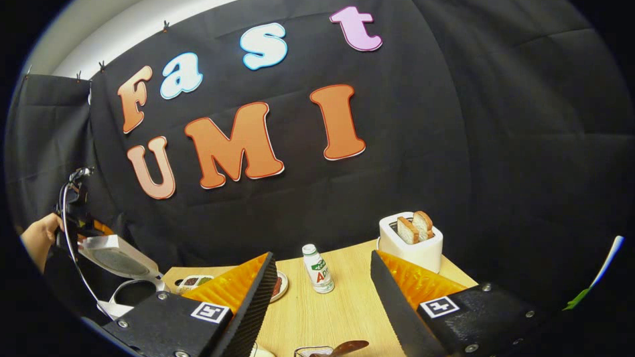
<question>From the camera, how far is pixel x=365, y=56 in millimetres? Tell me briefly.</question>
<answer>Looks like 733 millimetres.</answer>
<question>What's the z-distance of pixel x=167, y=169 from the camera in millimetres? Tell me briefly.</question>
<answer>Around 806 millimetres.</answer>
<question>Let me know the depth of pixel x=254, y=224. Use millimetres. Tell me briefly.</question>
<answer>Pixel x=254, y=224 sits about 885 millimetres away.</answer>
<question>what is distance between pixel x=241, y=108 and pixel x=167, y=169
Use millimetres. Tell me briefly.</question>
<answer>~475 millimetres</answer>
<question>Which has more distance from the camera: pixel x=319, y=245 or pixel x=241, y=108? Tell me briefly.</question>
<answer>pixel x=319, y=245</answer>
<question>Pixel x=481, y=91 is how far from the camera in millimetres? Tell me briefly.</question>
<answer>I'd estimate 623 millimetres.</answer>
